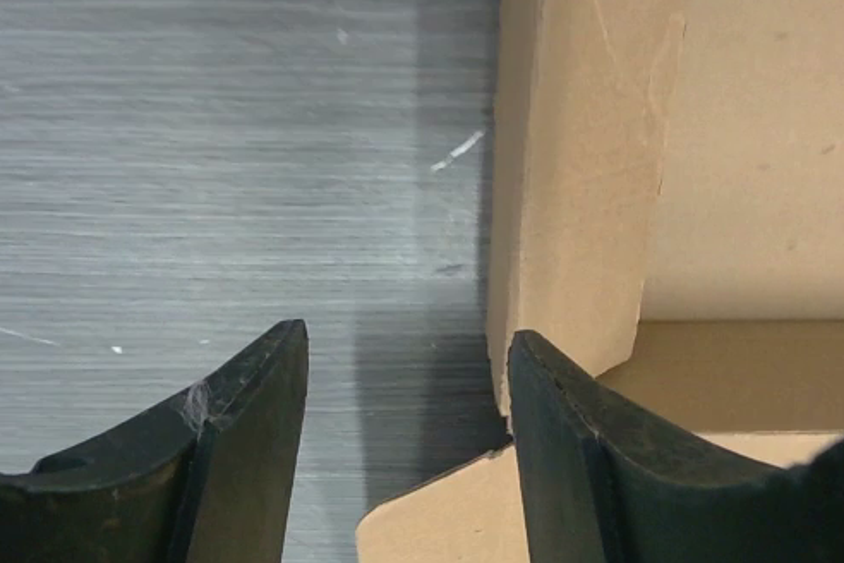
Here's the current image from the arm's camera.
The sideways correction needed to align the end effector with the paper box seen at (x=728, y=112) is 11.2 cm to the right.
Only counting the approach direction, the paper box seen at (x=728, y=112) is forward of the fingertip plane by 10.5 cm.
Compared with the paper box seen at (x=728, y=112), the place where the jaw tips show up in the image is lower.
